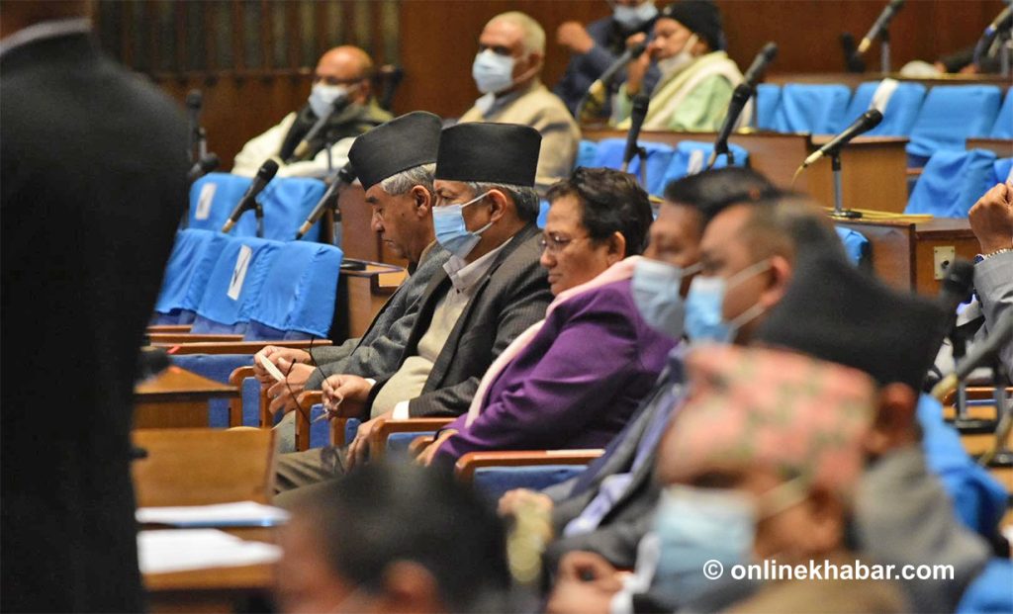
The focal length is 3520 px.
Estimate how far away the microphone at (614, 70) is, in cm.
1775.0
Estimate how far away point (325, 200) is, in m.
12.61
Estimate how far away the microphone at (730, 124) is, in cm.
1197.7
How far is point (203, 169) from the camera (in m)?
13.38
